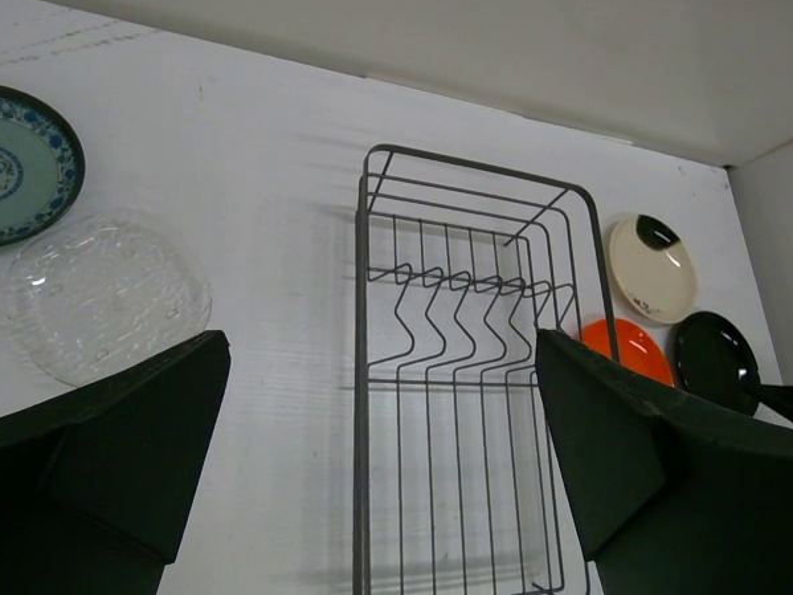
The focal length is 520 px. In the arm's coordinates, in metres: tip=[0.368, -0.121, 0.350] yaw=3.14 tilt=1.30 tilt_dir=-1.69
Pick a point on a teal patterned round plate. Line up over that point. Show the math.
Teal patterned round plate: at (4, 163)
Going straight down, the gripper lands at: (241, 441)
Gap right in the image: about -0.217 m
Gap up in the image: about 0.215 m
Image right, in the arm's axes = (cos(yaw), sin(yaw)) = (cos(3.14), sin(3.14)) = (-1.000, 0.002)
Image up, in the arm's axes = (-sin(yaw), cos(yaw)) = (-0.002, -1.000)
Move = gap right * image right + gap up * image up = -0.217 * (-1.000, 0.002) + 0.215 * (-0.002, -1.000) = (0.217, -0.215) m
Goal = tip + move = (0.368, -0.121) + (0.217, -0.215) = (0.585, -0.336) m
Length of the move = sqrt(0.217^2 + (-0.215)^2) = 0.305 m
Already lined up (within 0.02 m)? 0.305 >= 0.02, so no
